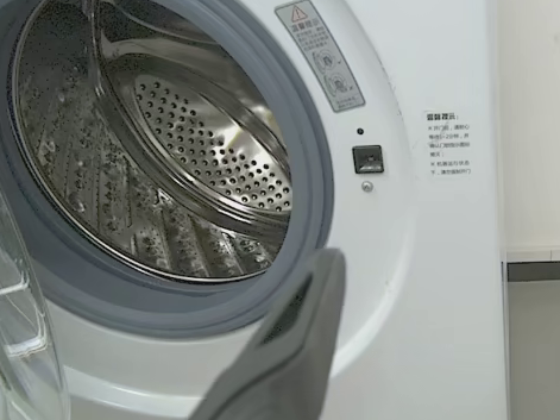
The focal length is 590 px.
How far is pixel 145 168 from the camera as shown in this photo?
95.1 centimetres

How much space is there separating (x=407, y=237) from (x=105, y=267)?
1.094 feet

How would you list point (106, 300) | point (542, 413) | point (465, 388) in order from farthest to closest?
point (542, 413)
point (106, 300)
point (465, 388)

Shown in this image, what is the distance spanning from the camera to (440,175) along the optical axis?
414mm

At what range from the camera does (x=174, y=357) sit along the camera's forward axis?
60.6 cm

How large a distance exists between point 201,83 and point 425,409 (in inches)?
22.37

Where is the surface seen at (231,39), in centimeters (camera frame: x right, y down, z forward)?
(-3.2, -12.0, 44.3)

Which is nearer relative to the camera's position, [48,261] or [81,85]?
[48,261]

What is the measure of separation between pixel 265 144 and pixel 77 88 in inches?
9.89

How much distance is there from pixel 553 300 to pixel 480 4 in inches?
31.66

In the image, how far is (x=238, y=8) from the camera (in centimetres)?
43.4

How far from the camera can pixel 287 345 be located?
91 millimetres

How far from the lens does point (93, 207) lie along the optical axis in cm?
83.6

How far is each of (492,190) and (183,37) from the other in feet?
1.85

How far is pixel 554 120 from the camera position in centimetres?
92.5

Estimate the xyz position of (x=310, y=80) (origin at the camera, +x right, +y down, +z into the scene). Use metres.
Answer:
(0.022, -0.094, 0.439)

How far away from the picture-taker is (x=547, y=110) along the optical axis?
3.026ft

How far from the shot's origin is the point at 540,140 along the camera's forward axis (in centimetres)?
94.7

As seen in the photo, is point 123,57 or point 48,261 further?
point 123,57

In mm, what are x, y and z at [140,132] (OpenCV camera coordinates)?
(-197, -113, 960)

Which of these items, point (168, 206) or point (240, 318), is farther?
point (168, 206)

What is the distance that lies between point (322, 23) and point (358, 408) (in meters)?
0.34

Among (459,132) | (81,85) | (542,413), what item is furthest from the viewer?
(81,85)
